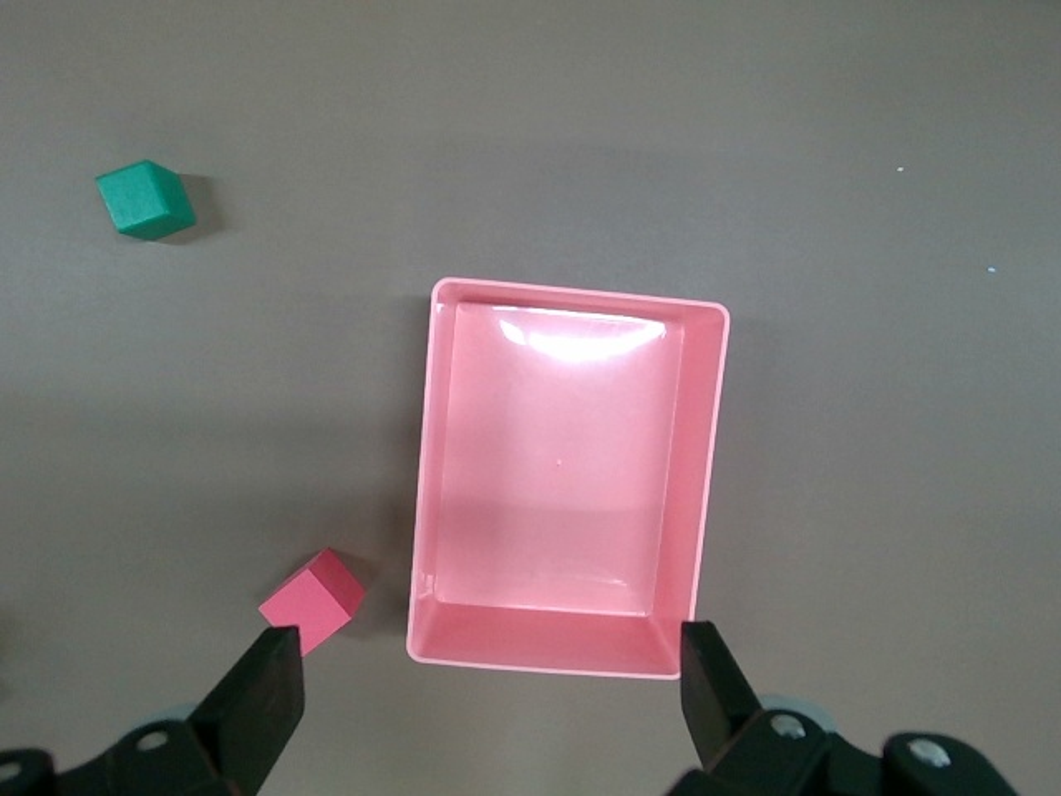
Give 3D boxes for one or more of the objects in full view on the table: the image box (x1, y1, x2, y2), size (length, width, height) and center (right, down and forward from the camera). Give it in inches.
- green cube: [96, 161, 196, 240]; [2.3, 2.2, 2.0]; [-13.1, -6.8, 22.3] in

